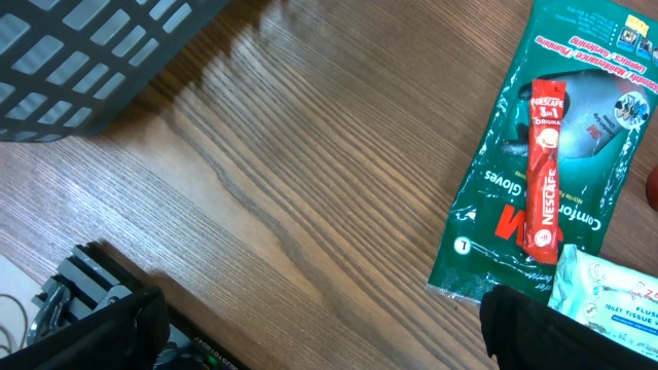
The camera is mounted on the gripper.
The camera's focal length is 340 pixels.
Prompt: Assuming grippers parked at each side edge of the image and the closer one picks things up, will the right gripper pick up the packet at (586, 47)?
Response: yes

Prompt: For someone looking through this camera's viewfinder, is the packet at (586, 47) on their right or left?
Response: right

